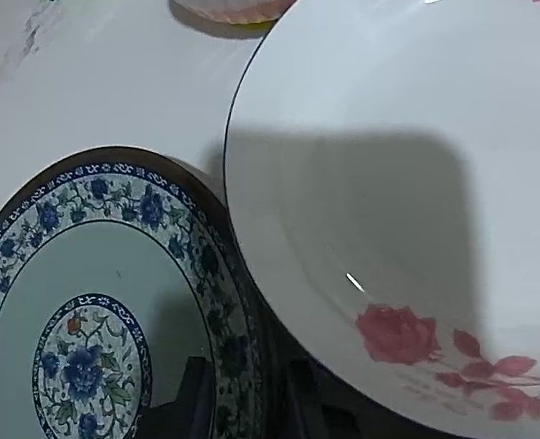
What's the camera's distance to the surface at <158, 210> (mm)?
Roughly 163 mm.
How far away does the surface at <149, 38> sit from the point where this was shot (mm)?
Roughly 233 mm.
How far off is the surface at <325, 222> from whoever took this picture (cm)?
Roughly 14.4 cm.
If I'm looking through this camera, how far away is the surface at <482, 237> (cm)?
Roughly 12.7 cm.
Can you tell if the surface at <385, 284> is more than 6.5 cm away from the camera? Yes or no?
Yes.
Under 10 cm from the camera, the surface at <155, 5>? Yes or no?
No.
